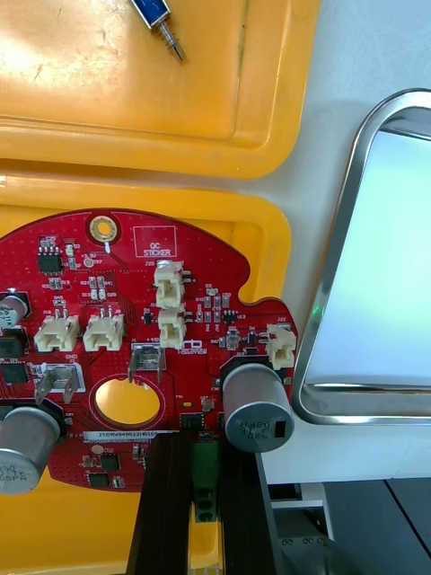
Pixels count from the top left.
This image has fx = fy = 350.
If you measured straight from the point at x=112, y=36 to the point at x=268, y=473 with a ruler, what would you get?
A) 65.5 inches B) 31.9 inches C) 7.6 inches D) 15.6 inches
D) 15.6 inches
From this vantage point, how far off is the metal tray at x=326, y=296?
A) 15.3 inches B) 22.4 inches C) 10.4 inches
C) 10.4 inches
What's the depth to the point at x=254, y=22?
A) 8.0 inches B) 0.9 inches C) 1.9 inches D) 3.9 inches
A) 8.0 inches
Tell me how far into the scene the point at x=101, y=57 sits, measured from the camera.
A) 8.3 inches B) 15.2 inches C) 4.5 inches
A) 8.3 inches
